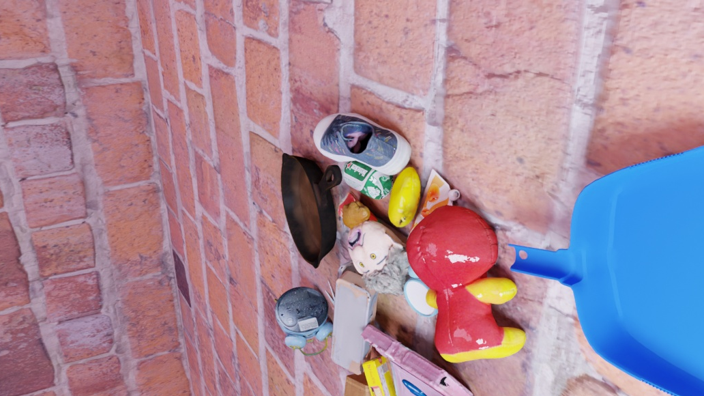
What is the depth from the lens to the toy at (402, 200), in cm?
95.9
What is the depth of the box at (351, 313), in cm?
116.6
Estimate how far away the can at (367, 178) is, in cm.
105.2
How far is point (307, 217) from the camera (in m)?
1.216
